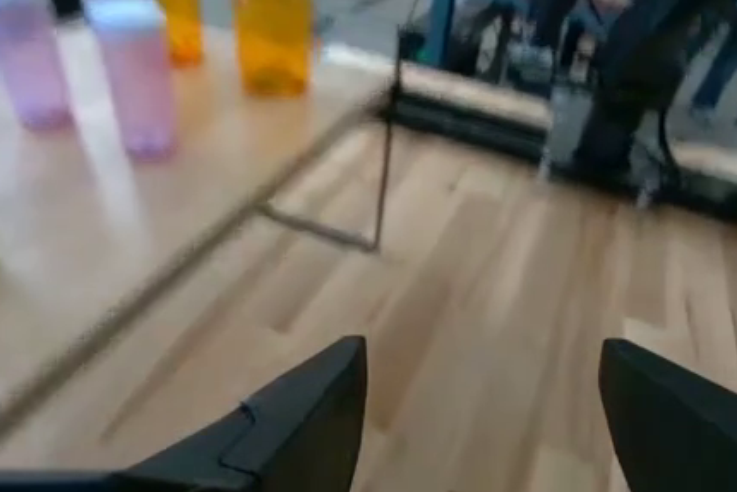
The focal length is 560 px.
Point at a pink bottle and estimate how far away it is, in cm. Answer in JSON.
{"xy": [125, 18], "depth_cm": 22.1}
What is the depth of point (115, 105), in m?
0.24
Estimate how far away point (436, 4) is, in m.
1.58
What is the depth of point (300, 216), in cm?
48.2
